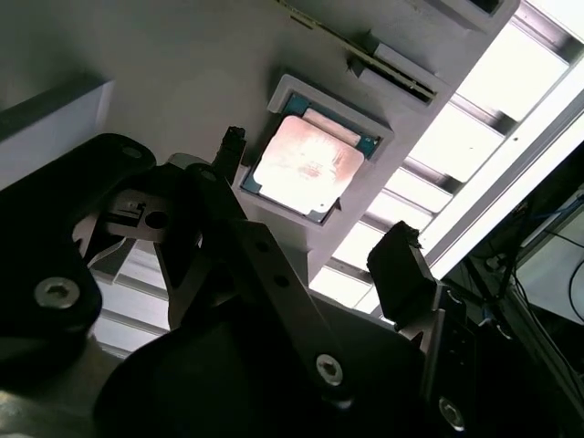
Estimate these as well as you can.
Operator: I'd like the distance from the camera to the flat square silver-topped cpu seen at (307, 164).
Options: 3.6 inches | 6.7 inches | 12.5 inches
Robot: 6.7 inches
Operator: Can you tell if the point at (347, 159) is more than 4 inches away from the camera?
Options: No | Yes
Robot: Yes
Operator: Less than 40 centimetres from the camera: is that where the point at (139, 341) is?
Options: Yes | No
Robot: Yes
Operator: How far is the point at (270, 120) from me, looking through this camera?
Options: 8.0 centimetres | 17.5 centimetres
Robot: 17.5 centimetres
